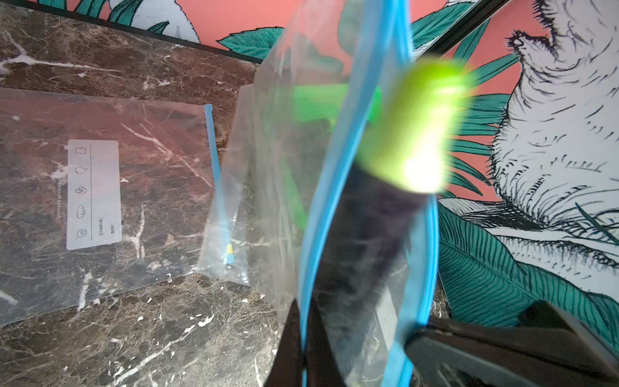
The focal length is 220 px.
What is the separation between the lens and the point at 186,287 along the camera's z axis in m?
0.308

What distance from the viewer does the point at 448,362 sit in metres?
0.093

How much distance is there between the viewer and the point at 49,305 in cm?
24.4

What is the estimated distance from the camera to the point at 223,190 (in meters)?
0.371

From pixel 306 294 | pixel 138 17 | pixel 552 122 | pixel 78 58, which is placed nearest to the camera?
pixel 306 294

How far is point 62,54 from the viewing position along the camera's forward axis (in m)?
0.319

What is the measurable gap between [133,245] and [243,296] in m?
0.168

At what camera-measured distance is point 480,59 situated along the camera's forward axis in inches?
21.51

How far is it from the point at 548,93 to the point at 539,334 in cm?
60.0

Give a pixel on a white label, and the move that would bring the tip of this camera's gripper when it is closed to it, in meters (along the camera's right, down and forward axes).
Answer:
[93,194], offset (-0.281, -0.041, 0.194)

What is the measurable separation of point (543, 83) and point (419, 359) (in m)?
0.639

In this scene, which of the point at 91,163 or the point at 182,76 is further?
the point at 182,76

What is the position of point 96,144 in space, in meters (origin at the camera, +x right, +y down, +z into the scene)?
(-0.294, -0.057, 0.307)

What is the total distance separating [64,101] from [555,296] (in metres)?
0.924

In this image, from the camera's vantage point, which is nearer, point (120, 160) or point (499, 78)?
point (120, 160)

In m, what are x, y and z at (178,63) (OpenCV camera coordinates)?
(-0.232, -0.215, 0.401)

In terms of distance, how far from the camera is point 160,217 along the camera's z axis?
0.318 meters

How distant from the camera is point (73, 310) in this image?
0.251 metres

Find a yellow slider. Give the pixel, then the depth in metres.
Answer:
(229, 251), 0.348 metres
